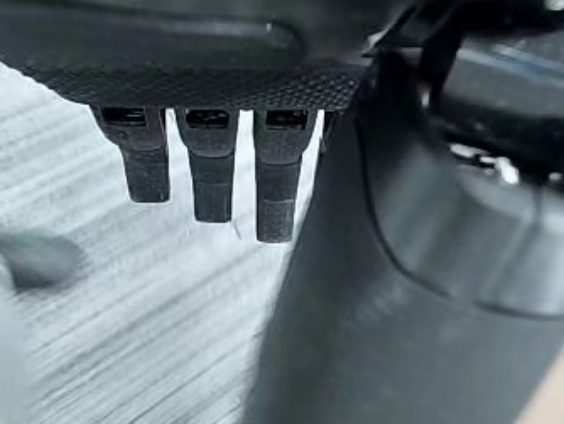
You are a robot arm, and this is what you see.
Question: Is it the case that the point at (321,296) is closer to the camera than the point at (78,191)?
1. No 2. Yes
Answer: 2.

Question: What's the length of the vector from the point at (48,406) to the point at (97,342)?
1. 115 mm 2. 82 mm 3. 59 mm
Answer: 2.

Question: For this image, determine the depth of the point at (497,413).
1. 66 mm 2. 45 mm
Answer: 1.

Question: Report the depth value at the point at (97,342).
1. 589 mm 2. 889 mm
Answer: 1.

